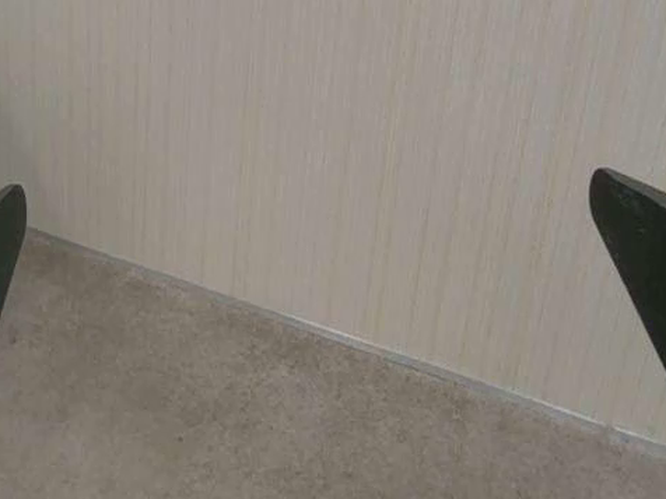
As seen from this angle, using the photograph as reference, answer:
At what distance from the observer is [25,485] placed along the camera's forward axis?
2.161 feet

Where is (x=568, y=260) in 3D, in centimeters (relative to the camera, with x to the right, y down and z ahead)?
(27.0, 0.8, 83.1)

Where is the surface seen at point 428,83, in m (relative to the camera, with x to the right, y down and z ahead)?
(0.109, -0.145, 0.797)

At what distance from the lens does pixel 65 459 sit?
2.272ft

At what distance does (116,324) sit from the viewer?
879 mm

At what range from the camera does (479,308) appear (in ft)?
2.866

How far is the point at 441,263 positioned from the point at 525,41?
225 millimetres

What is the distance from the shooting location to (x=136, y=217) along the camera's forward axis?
3.124ft

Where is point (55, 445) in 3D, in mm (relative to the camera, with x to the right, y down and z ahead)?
(-294, 156, 703)

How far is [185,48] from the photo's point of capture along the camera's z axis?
84.4 cm

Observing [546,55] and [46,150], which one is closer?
[546,55]

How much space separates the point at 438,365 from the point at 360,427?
0.150m

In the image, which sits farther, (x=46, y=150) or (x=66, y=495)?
(x=46, y=150)

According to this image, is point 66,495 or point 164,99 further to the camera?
point 164,99

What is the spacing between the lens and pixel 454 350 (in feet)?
2.949

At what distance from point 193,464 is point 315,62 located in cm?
37.3

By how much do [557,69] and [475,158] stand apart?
116 millimetres

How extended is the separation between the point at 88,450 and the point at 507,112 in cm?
53.7

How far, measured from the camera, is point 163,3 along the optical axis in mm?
839

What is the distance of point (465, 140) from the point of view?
81.1 cm

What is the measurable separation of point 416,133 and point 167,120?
32.7cm
